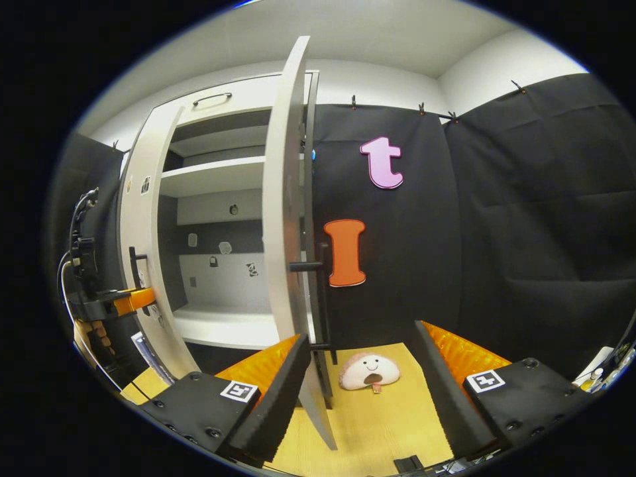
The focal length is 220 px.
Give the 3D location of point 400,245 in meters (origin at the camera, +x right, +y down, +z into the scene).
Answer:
(0.383, 0.036, 0.936)

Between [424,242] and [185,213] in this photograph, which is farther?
[424,242]

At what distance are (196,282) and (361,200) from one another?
82.1 centimetres

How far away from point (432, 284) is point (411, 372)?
531 mm

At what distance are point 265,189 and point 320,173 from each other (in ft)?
2.70

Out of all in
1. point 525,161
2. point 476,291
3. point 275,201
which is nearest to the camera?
point 275,201

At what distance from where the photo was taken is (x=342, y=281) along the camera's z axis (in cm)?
89.5

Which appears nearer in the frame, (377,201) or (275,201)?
(275,201)

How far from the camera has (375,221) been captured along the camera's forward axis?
933mm

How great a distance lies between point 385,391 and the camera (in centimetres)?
50.4

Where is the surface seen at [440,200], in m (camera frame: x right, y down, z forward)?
(0.638, -0.237, 0.972)

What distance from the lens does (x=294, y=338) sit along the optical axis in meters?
0.14

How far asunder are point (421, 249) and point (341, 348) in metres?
0.68

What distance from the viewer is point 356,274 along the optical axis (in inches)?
35.49

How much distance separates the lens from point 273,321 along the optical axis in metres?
0.61

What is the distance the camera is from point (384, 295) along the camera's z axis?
91.4 centimetres

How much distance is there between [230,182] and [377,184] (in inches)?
25.97

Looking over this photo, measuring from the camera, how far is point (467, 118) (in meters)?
0.89

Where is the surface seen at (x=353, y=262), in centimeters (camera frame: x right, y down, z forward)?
(15.2, 11.6, 90.3)

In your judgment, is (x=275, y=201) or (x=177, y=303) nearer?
(x=275, y=201)

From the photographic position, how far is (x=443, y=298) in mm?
936

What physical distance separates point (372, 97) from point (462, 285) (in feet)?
4.89

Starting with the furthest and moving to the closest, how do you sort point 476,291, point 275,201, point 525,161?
1. point 476,291
2. point 525,161
3. point 275,201
